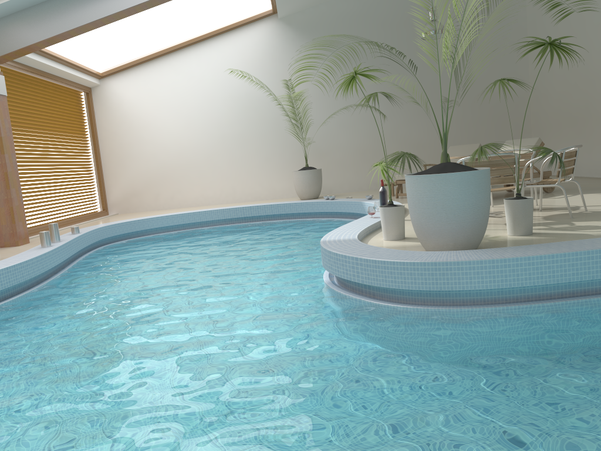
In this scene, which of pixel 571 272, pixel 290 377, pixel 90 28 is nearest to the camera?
pixel 290 377

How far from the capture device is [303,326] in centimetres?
348

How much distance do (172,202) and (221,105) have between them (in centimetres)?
258

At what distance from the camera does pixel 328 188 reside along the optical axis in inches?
491

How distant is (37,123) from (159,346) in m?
8.42

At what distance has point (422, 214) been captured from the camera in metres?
4.04

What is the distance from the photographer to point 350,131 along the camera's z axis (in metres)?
12.3

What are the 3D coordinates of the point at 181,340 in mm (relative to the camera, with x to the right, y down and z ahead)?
(-788, 757, 3432)

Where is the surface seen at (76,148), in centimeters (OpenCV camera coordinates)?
(-501, -171, 1164)

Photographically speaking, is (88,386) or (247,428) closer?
(247,428)

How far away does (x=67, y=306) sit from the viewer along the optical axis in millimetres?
4692

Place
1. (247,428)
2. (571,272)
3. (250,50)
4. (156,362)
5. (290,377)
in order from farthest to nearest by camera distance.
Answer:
(250,50), (571,272), (156,362), (290,377), (247,428)

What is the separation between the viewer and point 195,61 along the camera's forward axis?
477 inches

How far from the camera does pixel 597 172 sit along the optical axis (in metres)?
9.70

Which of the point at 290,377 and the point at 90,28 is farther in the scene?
the point at 90,28

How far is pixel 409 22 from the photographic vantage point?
12.0 m

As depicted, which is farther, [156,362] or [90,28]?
[90,28]

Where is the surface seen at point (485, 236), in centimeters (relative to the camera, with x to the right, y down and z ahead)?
(169, 10, 475)

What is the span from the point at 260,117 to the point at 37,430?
10510 mm

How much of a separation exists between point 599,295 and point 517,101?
9833 mm

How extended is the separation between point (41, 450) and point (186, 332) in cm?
147

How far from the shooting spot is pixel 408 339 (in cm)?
305

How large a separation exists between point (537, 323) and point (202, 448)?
6.91ft
